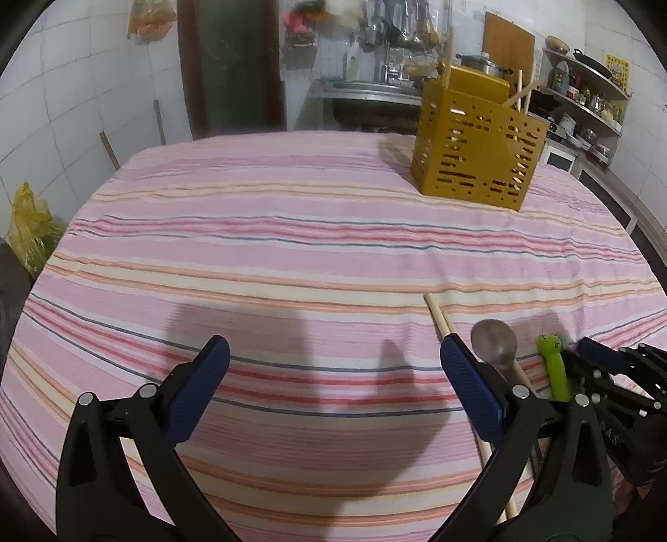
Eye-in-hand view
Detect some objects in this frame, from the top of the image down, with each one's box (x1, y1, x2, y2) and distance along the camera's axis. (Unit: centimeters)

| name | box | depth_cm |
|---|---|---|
| metal faucet | [379, 38, 401, 84] | 109.5 |
| yellow plastic basket | [411, 80, 547, 211] | 23.4 |
| metal sink | [311, 80, 421, 107] | 87.4 |
| wooden chopstick | [424, 293, 518, 519] | 16.4 |
| metal ladle | [471, 319, 535, 393] | 15.0 |

